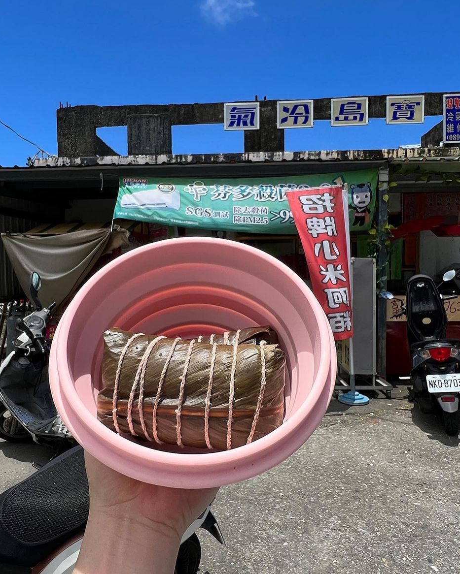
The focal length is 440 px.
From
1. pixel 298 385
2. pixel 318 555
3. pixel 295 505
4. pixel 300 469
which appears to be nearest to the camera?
pixel 298 385

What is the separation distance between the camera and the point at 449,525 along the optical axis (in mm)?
2778

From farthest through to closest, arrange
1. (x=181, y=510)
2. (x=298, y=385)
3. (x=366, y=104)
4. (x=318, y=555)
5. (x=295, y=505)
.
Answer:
1. (x=366, y=104)
2. (x=295, y=505)
3. (x=318, y=555)
4. (x=298, y=385)
5. (x=181, y=510)

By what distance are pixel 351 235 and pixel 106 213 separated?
462cm

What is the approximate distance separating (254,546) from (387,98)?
10736 millimetres

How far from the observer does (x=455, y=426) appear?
4.16 meters

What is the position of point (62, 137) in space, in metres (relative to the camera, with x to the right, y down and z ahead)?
(-6.08, -5.44, 15.67)

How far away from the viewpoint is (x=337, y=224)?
486 centimetres

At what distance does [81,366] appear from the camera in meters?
1.02

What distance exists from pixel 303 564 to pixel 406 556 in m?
0.59

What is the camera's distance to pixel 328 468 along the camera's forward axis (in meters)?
3.57

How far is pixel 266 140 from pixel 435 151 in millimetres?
8533

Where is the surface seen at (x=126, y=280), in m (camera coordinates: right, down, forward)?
(-0.27, -0.02, 1.13)

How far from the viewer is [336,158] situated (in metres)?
5.53

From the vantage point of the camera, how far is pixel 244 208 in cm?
563

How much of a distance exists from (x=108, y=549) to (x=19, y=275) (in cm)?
608

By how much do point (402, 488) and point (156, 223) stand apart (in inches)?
169

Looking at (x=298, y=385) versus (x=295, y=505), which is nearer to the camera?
(x=298, y=385)

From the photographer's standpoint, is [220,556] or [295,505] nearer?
[220,556]

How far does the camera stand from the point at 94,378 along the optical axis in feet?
3.47

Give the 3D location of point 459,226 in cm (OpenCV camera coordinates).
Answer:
(403, -107, 778)

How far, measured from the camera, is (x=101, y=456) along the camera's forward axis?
2.48 feet
